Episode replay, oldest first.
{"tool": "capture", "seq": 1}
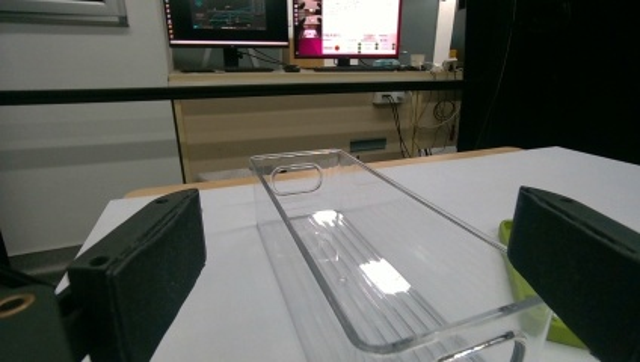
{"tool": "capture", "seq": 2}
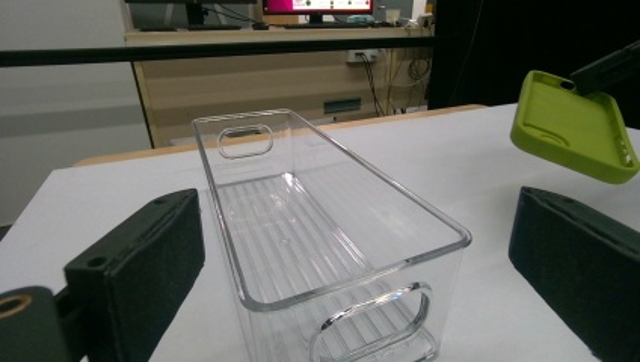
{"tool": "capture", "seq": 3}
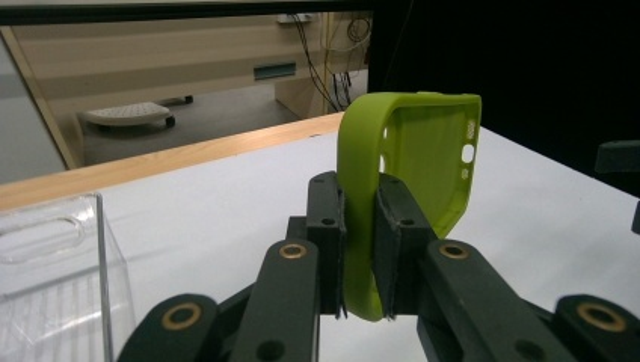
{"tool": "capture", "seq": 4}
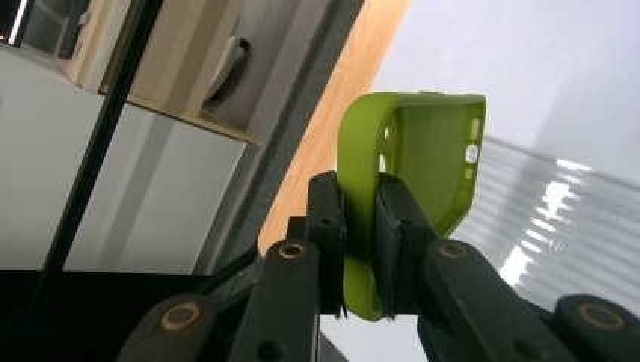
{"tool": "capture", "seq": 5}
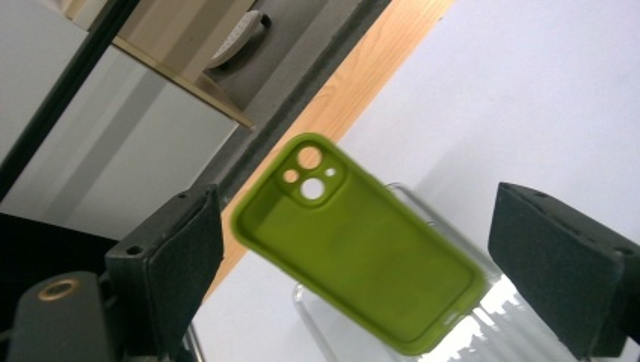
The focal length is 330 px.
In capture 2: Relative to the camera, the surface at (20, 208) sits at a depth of 1.25 m.
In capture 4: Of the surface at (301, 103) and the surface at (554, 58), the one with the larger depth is the surface at (301, 103).
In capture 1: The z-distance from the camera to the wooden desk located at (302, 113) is 1.53 m.
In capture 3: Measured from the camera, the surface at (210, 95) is 2.15 m away.
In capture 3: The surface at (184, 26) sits 1.23 m from the camera.
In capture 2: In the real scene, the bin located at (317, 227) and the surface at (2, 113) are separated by 1.40 m, point to point.
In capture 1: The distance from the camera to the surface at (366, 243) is 0.31 m.
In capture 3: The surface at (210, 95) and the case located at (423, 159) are 2.21 m apart.
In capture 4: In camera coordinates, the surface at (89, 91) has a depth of 1.03 m.
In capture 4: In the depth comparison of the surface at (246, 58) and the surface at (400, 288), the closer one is the surface at (400, 288).
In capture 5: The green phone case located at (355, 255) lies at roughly 0.20 m from the camera.
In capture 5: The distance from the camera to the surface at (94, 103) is 1.07 m.
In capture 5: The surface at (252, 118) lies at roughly 1.50 m from the camera.
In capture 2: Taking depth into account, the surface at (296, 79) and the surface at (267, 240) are 1.36 m apart.
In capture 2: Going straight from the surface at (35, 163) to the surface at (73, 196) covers 1.19 m.
